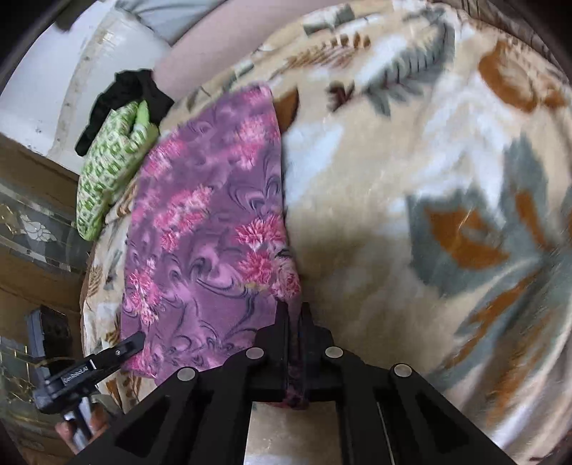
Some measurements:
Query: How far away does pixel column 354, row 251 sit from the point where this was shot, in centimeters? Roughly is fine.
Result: 11 cm.
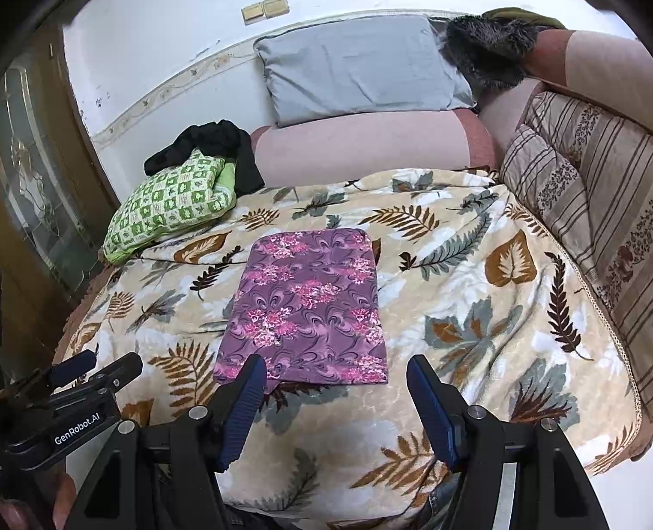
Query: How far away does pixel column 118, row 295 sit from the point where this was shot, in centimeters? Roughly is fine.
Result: 56 cm.
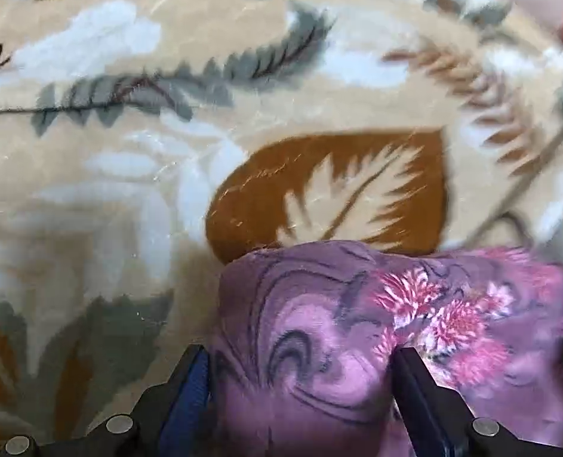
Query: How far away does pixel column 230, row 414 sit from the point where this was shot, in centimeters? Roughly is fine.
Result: 10 cm.
